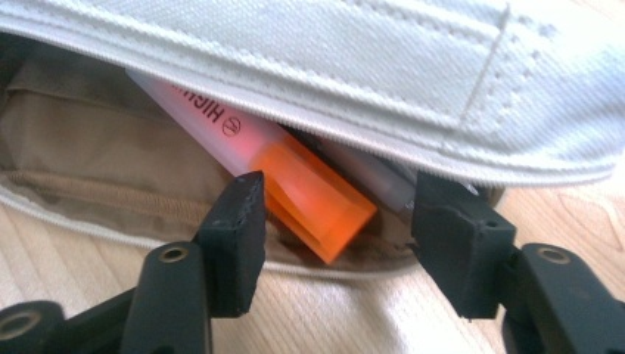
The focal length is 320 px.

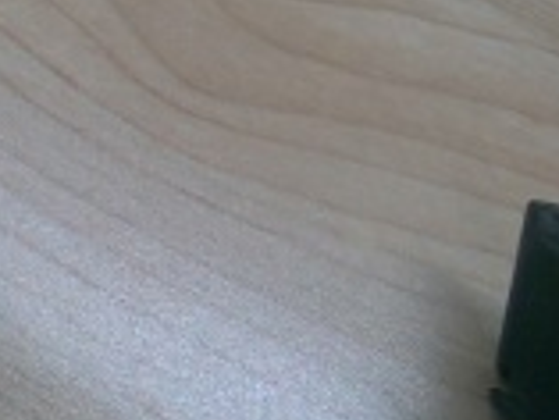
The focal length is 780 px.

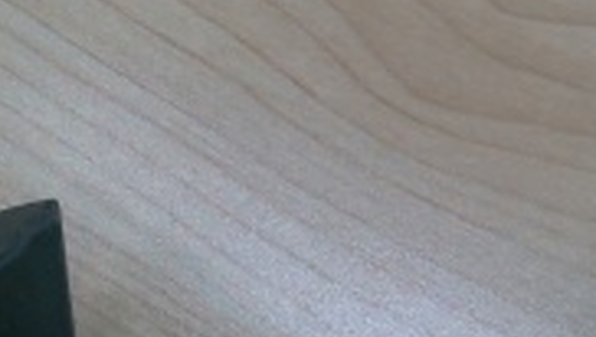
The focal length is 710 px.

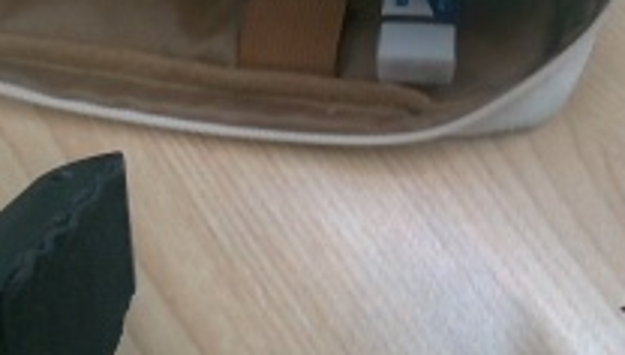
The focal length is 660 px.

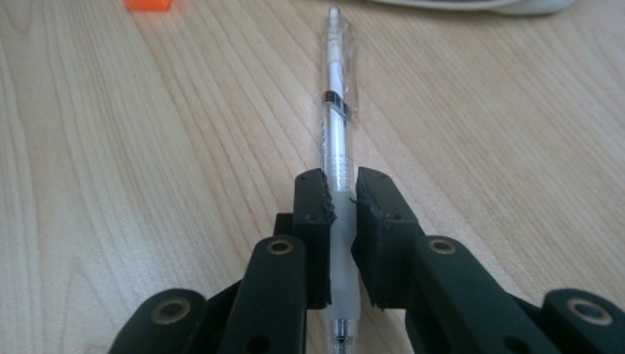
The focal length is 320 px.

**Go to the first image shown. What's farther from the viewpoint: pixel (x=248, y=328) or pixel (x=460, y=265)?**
Pixel (x=248, y=328)

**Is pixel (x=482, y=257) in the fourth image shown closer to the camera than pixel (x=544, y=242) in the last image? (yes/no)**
No

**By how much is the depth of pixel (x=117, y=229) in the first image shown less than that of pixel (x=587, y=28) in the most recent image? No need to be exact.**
22 mm

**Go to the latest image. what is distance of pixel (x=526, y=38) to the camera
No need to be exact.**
143 mm

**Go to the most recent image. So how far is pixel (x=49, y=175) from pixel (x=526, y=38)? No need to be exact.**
217 mm

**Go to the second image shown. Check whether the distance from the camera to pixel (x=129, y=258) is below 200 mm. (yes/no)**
Yes

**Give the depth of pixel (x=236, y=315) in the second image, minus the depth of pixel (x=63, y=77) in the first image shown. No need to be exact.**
-35 mm

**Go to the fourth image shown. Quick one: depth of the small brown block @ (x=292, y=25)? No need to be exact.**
164 mm

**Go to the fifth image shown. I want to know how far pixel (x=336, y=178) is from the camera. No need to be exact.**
99 mm

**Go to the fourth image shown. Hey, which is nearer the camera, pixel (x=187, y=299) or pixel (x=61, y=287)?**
Pixel (x=61, y=287)

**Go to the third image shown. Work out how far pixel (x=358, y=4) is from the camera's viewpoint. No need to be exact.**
130 mm

